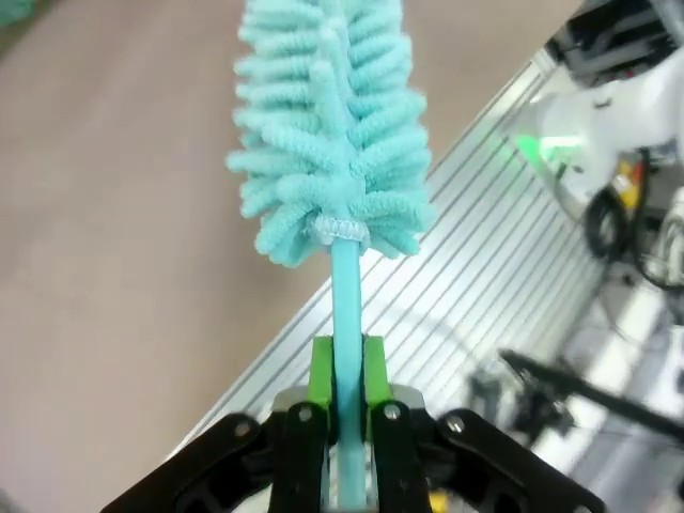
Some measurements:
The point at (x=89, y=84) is 0.0cm above the table.
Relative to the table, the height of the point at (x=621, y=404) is 18.8cm.
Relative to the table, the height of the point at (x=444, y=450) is 30.8cm.
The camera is 38.9cm above the table.
